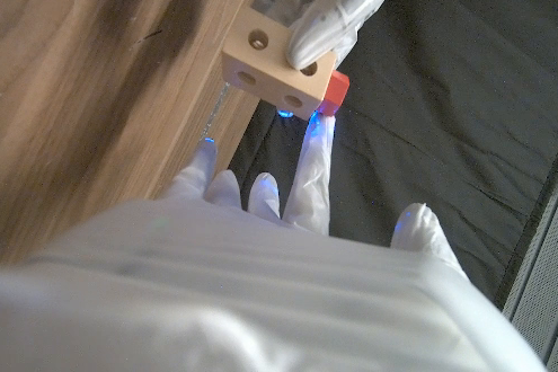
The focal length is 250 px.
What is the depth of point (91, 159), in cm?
19.5
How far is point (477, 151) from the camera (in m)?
0.680
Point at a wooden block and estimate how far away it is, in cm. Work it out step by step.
Position in the image: (258, 71)
Opposite edges: (259, 96), (289, 39)
Size in the image = sqrt((289 - 259)^2 + (96 - 39)^2) = 64 px
Actual size: about 3.4 cm
Depth = focal length * actual size / size in the image = 250 * 3.4 / 64 = 13.3 cm
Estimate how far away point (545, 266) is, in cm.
107.1
